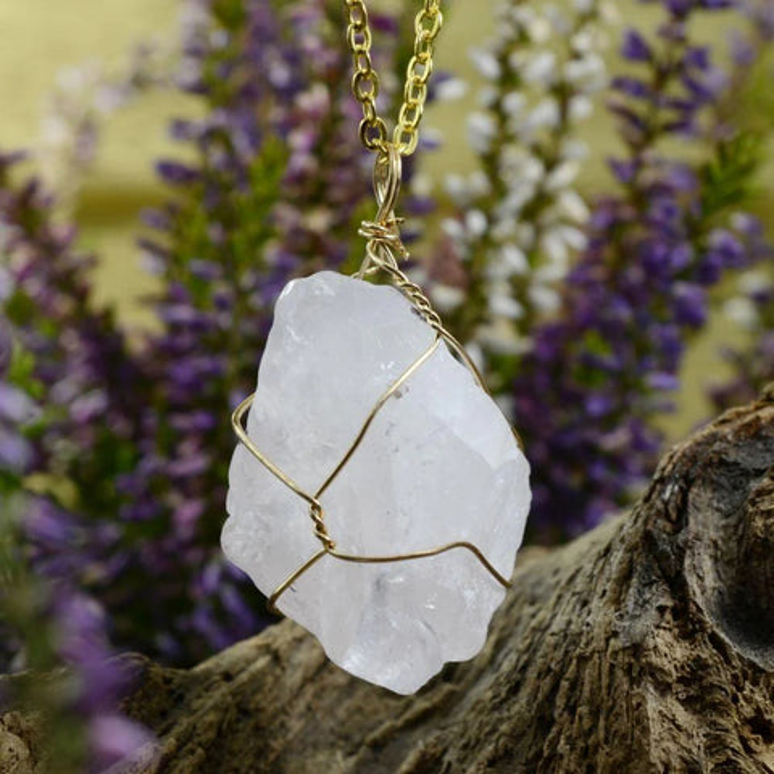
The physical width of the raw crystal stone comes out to 0.023m.
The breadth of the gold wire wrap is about 0.022m.
